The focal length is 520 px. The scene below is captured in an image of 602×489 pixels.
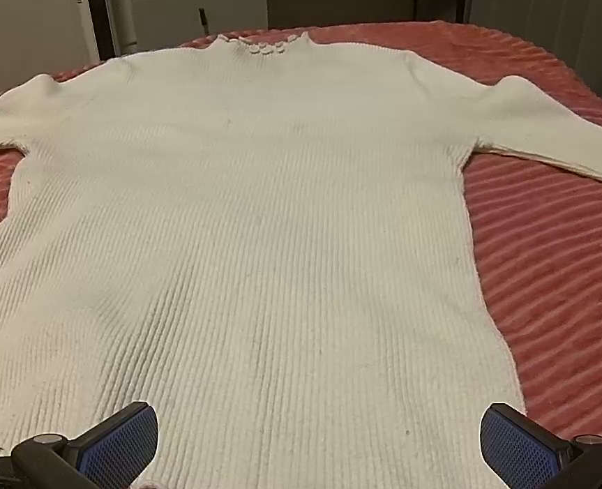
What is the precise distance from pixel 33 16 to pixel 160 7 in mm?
666

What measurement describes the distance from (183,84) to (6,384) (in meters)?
0.381

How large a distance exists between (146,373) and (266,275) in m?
0.100

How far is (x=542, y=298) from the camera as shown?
322 mm

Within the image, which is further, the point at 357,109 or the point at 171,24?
the point at 171,24

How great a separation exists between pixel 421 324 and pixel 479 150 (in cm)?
21.7

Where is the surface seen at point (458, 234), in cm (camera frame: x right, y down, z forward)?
(11.2, -0.8, 36.2)

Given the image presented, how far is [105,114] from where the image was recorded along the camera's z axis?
506mm

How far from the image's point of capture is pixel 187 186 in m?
0.407

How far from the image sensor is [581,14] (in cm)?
121.6

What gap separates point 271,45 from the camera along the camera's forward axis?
2.057 ft

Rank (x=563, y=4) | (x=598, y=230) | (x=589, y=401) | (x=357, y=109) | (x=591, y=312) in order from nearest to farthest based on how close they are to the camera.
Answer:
(x=589, y=401) < (x=591, y=312) < (x=598, y=230) < (x=357, y=109) < (x=563, y=4)

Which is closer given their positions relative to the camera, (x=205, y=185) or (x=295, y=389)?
(x=295, y=389)

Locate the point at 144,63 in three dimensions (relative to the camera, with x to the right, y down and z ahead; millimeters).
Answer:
(-191, -222, 591)

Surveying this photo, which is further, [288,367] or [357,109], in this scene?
[357,109]

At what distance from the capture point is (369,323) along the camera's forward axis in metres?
0.305

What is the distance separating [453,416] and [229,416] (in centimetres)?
11.6

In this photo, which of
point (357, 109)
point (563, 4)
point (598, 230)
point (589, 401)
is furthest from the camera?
point (563, 4)

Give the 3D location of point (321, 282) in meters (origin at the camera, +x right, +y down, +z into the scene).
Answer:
(0.013, 0.024, 0.329)

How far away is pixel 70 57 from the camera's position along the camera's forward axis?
1790 mm

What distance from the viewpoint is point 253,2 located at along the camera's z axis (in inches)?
57.11

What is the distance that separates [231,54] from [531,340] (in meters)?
0.482

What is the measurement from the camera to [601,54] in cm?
119.8
